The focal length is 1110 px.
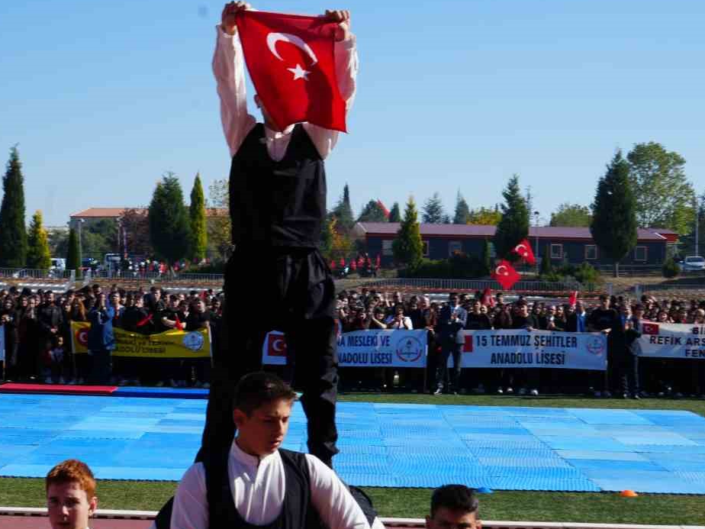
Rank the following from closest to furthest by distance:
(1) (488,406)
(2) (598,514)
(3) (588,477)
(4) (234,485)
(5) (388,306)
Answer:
(4) (234,485) → (2) (598,514) → (3) (588,477) → (1) (488,406) → (5) (388,306)

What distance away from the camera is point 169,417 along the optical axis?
1569 centimetres

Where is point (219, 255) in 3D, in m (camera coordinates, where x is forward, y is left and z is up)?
(75.77, 9.15, 0.63)

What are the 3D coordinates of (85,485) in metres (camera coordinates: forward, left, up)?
(3.98, 0.96, -0.80)

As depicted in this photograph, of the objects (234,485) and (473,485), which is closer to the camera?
(234,485)

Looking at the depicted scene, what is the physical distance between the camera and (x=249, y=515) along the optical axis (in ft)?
11.7

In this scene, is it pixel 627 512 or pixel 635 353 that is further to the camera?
pixel 635 353

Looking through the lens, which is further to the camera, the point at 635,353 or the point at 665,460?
the point at 635,353

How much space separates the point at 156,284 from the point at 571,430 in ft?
104

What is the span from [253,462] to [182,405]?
45.4 feet

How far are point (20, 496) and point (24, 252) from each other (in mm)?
52069

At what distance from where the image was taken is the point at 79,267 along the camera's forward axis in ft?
192

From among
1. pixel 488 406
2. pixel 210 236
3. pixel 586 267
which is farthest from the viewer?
pixel 210 236

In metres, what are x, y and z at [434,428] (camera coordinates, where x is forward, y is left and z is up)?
(15.17, -1.10, -2.22)

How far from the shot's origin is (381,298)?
23138mm

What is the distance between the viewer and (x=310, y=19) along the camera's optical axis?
514cm

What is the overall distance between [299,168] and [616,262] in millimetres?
63413

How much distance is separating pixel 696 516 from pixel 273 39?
6.90m

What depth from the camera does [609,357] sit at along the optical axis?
780 inches

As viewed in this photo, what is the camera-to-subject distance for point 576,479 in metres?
11.8

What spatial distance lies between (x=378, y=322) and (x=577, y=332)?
355 cm

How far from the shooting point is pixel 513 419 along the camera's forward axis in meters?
16.4

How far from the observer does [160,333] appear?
19982 mm
